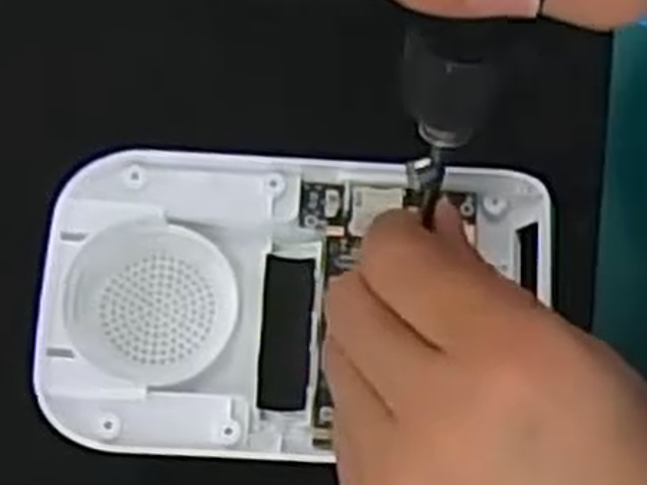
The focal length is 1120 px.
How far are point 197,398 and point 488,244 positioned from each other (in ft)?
0.35

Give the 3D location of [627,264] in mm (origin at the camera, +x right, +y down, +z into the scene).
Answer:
(108, 8, 390)

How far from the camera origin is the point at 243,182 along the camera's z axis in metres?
0.36

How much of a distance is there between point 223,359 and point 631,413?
15.2cm

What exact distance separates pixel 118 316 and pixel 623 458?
18.4 cm

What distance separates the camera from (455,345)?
236 millimetres

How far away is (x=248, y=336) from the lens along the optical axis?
355 mm

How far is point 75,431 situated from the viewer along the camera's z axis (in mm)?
334

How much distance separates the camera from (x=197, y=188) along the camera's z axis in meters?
0.36

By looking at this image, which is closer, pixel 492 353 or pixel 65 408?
pixel 492 353

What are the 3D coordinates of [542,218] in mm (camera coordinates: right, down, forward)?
(70, -8, 352)

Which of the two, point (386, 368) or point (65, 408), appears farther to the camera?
point (65, 408)

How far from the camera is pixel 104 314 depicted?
36.2 centimetres

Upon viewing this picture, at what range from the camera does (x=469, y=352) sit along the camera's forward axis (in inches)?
9.23

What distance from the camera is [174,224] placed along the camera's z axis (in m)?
0.36

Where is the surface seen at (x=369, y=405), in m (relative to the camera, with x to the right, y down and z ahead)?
(0.010, 0.037, 0.250)

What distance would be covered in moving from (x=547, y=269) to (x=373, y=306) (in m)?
0.12

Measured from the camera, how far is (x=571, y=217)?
359mm

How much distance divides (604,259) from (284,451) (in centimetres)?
13.9
